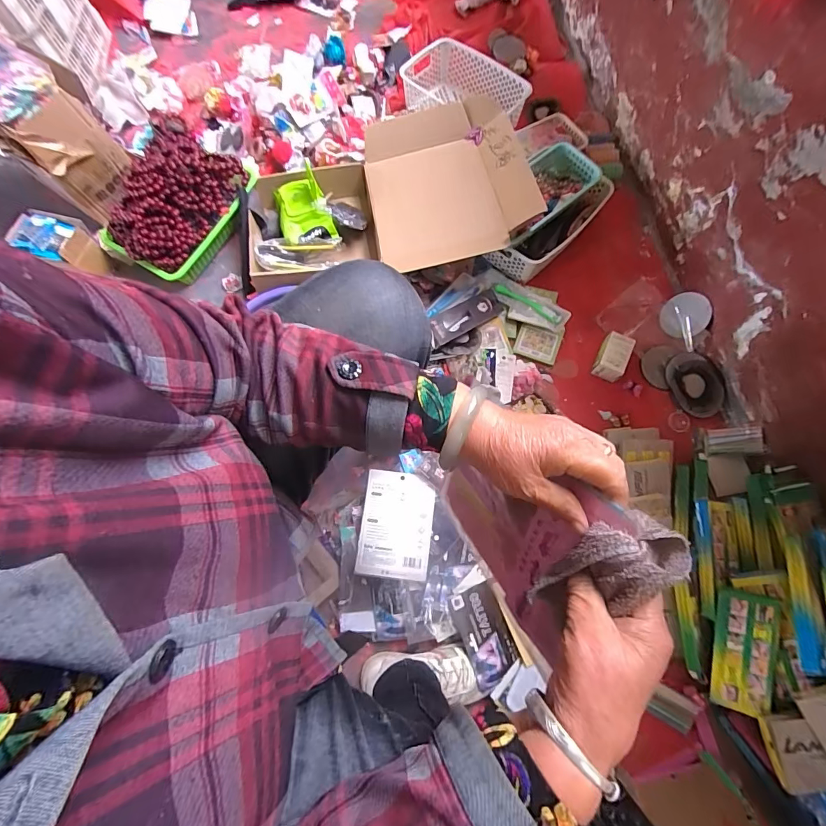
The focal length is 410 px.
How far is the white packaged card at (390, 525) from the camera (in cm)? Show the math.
Edge pixels: (404, 472), (391, 579)
Actual size ≈ 18.9 cm
Apparent size = √((404 - 391)² + (579 - 472)²) = 108 px
Depth = focal length · actual size / apparent size = 410 · 18.9 / 108 = 71.7 cm
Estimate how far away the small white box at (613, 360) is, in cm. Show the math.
Edge pixels: (622, 334), (604, 380)
Actual size ≈ 10.3 cm
Apparent size = √((622 - 604)² + (380 - 334)²) = 49 px
Depth = focal length · actual size / apparent size = 410 · 10.3 / 49 = 86.2 cm
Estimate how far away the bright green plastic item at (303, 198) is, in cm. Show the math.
Edge pixels: (305, 162), (337, 243)
Actual size ≈ 19.8 cm
Apparent size = √((337 - 305)² + (243 - 162)²) = 87 px
Depth = focal length · actual size / apparent size = 410 · 19.8 / 87 = 93.3 cm
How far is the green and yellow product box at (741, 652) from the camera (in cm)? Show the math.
Edge pixels: (751, 593), (737, 712)
Actual size ≈ 17.9 cm
Apparent size = √((751 - 737)² + (712 - 593)²) = 120 px
Depth = focal length · actual size / apparent size = 410 · 17.9 / 120 = 61.2 cm
